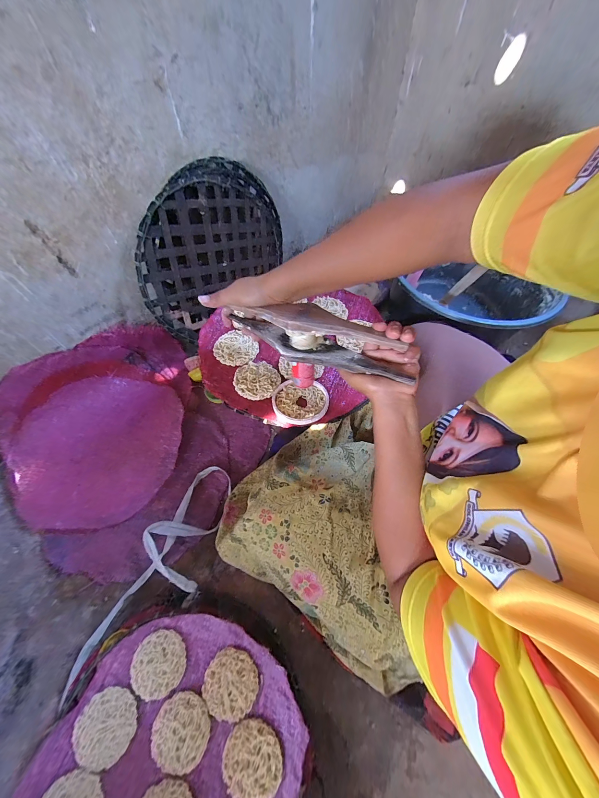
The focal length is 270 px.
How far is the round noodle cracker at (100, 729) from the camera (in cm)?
36.9
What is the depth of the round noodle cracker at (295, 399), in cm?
41.7
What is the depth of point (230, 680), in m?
0.38
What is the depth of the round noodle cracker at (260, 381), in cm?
44.5
